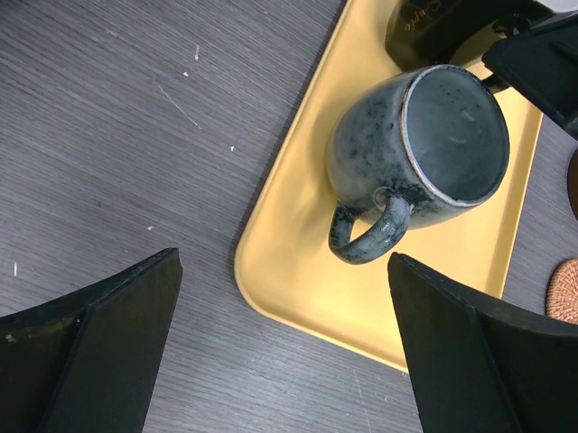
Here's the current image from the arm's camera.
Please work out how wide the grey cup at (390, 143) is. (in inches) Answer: approximately 4.2 inches
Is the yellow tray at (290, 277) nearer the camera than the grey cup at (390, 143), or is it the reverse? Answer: the grey cup
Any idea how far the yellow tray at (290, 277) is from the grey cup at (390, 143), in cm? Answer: approximately 10.9 centimetres
